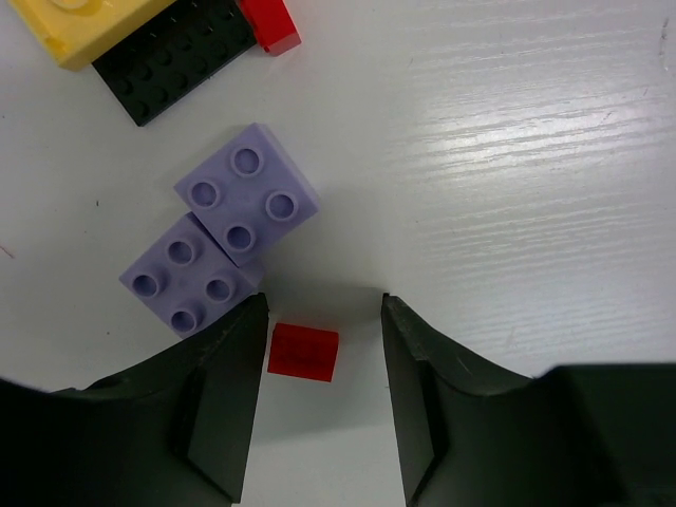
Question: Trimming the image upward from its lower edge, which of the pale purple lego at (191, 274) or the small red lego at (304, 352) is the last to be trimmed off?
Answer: the pale purple lego

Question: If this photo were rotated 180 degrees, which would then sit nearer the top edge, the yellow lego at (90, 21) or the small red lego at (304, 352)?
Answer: the small red lego

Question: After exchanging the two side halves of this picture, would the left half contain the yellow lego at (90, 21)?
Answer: no

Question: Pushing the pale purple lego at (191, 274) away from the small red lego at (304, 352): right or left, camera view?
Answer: left

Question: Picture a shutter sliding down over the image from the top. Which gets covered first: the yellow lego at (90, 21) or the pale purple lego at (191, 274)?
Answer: the yellow lego

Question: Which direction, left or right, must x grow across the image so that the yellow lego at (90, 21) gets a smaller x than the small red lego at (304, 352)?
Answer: right

